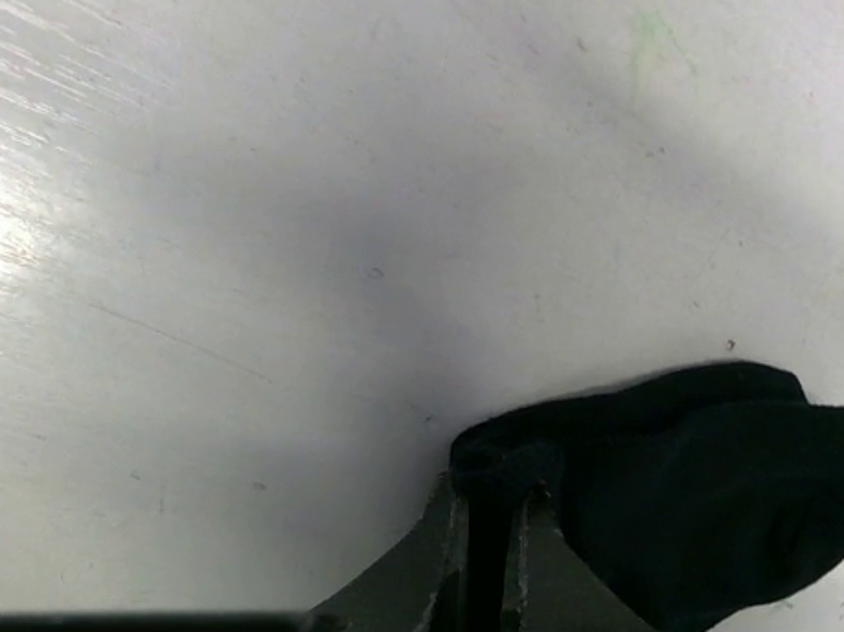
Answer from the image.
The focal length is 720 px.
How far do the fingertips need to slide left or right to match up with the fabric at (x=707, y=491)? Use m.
Just about 0.049 m right.
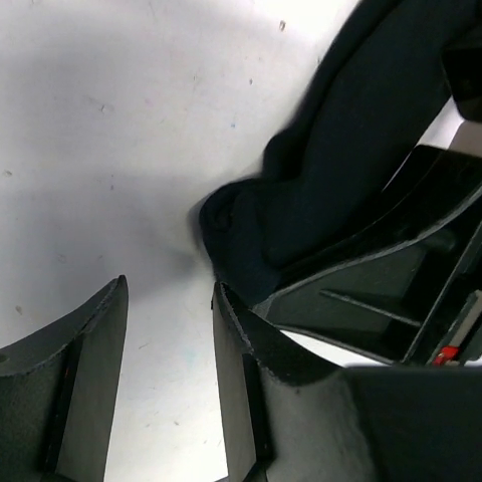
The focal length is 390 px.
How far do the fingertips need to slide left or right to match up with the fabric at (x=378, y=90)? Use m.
Just about 0.095 m right.
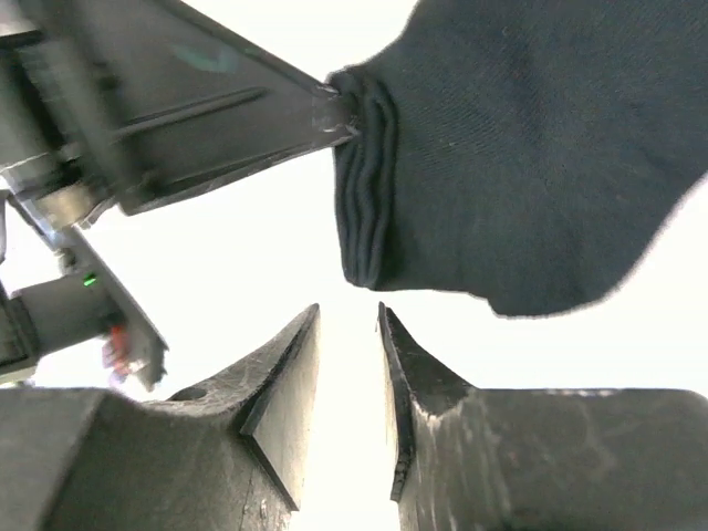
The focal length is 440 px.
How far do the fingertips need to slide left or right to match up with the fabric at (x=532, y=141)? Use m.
Just about 0.050 m right.
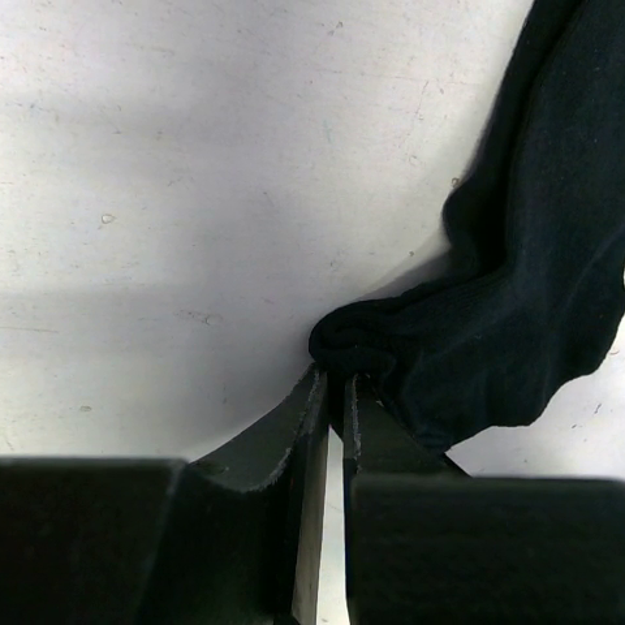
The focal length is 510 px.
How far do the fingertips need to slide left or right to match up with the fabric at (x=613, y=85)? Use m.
Just about 0.077 m right.
